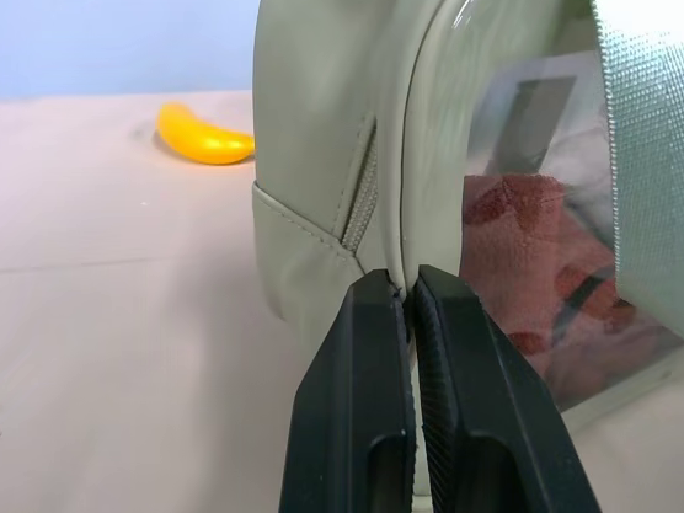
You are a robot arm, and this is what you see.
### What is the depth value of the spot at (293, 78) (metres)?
about 0.132 metres

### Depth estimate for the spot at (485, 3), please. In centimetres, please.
about 9.2 centimetres

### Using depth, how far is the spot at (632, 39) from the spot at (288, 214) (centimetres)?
about 9.7 centimetres

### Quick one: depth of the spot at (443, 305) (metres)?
about 0.077 metres

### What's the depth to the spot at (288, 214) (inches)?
about 5.7 inches

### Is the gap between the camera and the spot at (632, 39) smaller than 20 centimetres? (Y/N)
Y

